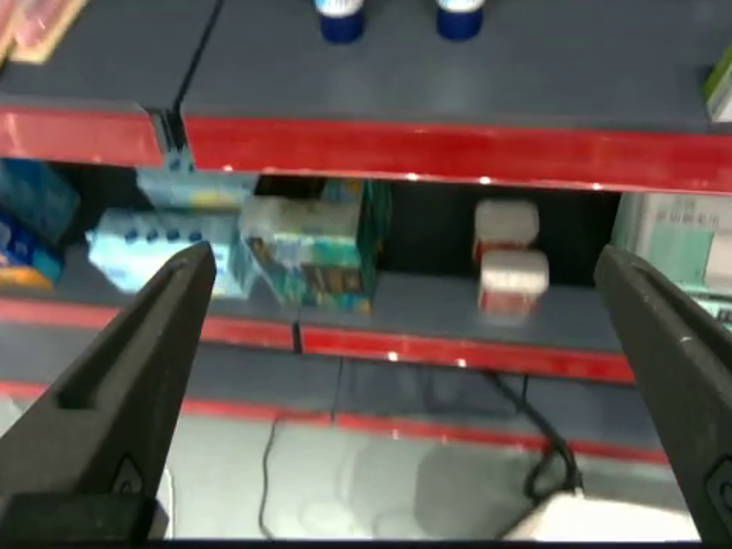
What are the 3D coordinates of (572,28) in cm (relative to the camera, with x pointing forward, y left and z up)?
(37.2, -15.4, 18.3)

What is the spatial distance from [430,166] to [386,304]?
1.408ft

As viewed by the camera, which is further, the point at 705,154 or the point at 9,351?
the point at 9,351

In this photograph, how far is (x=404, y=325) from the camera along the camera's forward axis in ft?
2.46

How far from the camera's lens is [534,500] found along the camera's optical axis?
3.421ft

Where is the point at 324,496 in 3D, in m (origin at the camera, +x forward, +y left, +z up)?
(1.098, 0.093, -0.490)

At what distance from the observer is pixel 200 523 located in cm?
111.6

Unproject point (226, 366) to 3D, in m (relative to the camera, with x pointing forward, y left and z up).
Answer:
(1.135, 0.317, -0.209)

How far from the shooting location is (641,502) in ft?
3.40

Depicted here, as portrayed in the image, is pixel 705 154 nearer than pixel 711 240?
Yes

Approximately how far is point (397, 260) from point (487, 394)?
42.0 cm

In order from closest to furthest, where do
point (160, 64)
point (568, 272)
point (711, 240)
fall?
point (160, 64) < point (711, 240) < point (568, 272)

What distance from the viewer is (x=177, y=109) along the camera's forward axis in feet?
1.25

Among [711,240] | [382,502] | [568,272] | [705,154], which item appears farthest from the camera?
[382,502]

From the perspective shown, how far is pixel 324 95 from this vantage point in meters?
0.36

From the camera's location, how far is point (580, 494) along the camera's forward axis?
3.387 feet

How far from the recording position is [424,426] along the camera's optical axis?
41.23 inches

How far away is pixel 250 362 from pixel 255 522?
0.35m

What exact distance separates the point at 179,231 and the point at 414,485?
73.9 cm

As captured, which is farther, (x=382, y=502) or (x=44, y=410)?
(x=382, y=502)

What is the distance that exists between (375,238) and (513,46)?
394 millimetres

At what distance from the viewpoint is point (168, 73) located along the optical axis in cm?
39.3

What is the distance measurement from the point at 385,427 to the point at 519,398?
0.29 m
